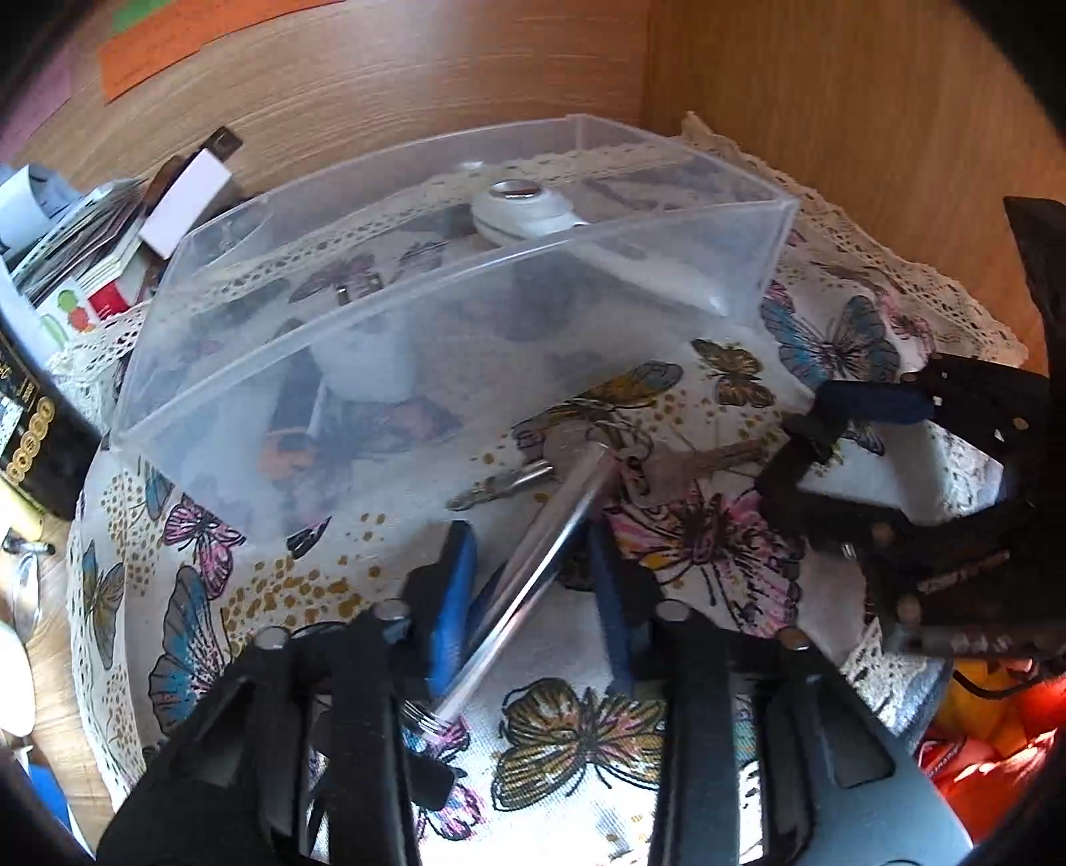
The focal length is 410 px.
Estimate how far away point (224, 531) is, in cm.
12.0
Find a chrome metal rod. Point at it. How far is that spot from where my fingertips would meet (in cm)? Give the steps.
Where the fingertips would meet: at (532, 536), depth ~ 13.1 cm
Chrome metal rod: at (527, 572), depth ~ 10.8 cm
Ahead = object depth - fingertip depth = 10.8 - 13.1 = -2.3 cm
Right of the fingertips ~ -0.1 cm
Down from the fingertips ~ 0.4 cm
Total distance = sqrt(ahead**2 + right**2 + down**2) = sqrt((-2.3)**2 + (-0.1)**2 + 0.4**2) = 2.3 cm
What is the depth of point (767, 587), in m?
0.111
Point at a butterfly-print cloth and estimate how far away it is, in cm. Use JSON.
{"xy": [553, 759], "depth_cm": 8.4}
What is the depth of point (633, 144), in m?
0.188
